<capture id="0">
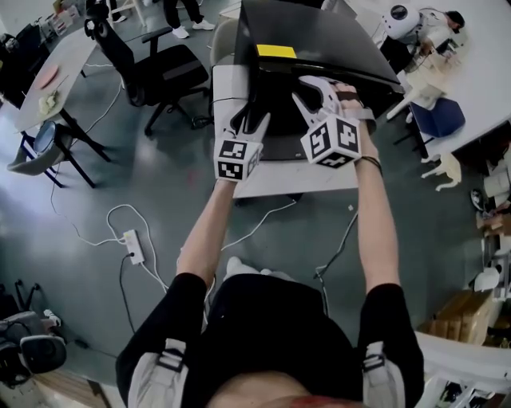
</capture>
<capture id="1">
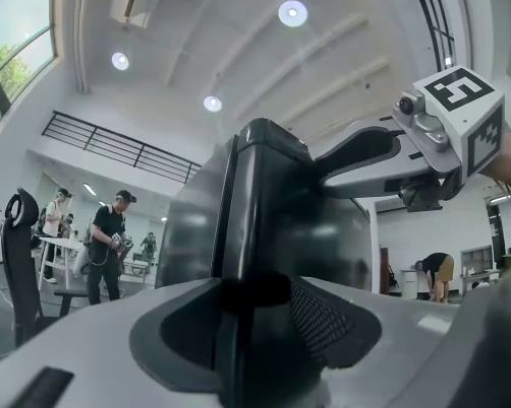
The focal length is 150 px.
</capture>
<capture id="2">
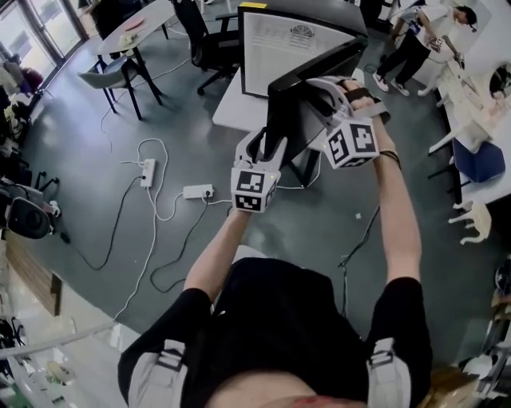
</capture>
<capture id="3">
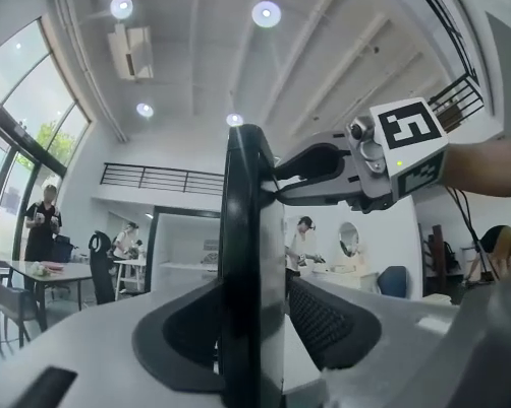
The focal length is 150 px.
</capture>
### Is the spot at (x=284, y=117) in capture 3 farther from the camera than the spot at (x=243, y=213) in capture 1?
Yep

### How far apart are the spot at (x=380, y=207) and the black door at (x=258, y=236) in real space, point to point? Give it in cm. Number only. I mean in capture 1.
487

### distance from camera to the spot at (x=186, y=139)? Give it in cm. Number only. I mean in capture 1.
468

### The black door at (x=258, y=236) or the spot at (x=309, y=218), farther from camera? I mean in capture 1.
spot at (x=309, y=218)

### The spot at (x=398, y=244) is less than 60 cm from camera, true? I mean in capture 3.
Nope

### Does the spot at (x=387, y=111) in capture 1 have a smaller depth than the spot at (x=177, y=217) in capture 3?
Nope

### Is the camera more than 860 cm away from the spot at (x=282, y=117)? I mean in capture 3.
Nope

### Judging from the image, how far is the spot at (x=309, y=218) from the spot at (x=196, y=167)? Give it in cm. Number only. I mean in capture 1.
519

